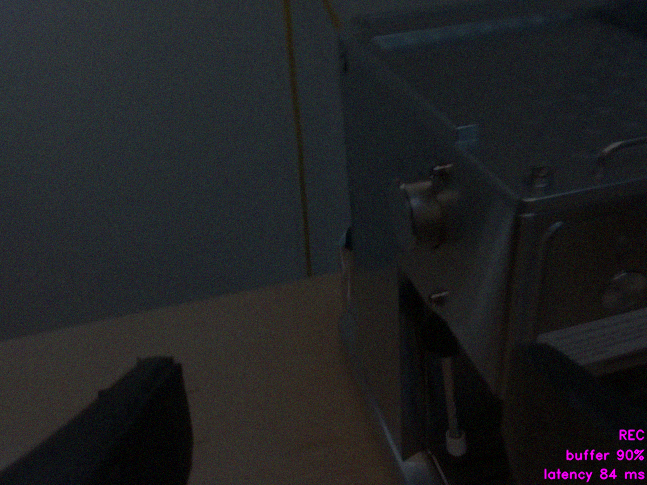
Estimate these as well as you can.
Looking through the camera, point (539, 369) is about 10.3 cm away.
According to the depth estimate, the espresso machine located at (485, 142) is 25.8 cm from the camera.
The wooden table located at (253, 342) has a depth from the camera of 63.5 cm.
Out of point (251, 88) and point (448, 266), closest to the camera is point (448, 266).
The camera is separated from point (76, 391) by 59.5 cm.
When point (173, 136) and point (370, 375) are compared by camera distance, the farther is point (173, 136).
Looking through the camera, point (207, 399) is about 57.5 cm away.
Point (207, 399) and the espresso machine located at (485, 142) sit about 40.7 cm from each other.
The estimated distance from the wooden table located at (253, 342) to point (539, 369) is 54.9 cm.
